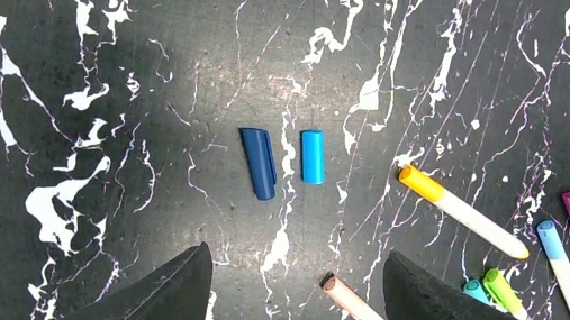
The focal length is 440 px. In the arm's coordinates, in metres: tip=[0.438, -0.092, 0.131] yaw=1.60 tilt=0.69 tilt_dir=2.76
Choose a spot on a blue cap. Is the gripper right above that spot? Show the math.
Blue cap: pixel (256, 139)
Spot straight below the gripper: (237, 185)
Gap right in the image ≈ 0.010 m
Gap up in the image ≈ 0.027 m
Image right, in the arm's axes = (cos(yaw), sin(yaw)) = (cos(1.60), sin(1.60)) = (-0.029, 1.000)
Image up, in the arm's axes = (-sin(yaw), cos(yaw)) = (-1.000, -0.029)
Move = gap right × image right + gap up × image up = 0.010 × (-0.029, 1.000) + 0.027 × (-1.000, -0.029) = (-0.027, 0.009) m
Goal = tip + move = (0.438, -0.092) + (-0.027, 0.009) = (0.411, -0.083) m
Distance to move = √((-0.027)² + 0.009²) = 0.028 m
Lined up (within 0.02 m)? 0.028 ≥ 0.02, so no
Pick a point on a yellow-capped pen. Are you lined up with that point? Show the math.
Yellow-capped pen: pixel (414, 179)
Spot straight below the gripper: (237, 185)
Gap right in the image ≈ 0.109 m
Gap up in the image ≈ -0.001 m
Image right, in the arm's axes = (cos(yaw), sin(yaw)) = (cos(1.60), sin(1.60)) = (-0.029, 1.000)
Image up, in the arm's axes = (-sin(yaw), cos(yaw)) = (-1.000, -0.029)
Move = gap right × image right + gap up × image up = 0.109 × (-0.029, 1.000) + (-0.001) × (-1.000, -0.029) = (-0.002, 0.109) m
Goal = tip + move = (0.438, -0.092) + (-0.002, 0.109) = (0.436, 0.017) m
Distance to move = √((-0.002)² + 0.109²) = 0.109 m
Lined up (within 0.02 m)? 0.109 ≥ 0.02, so no
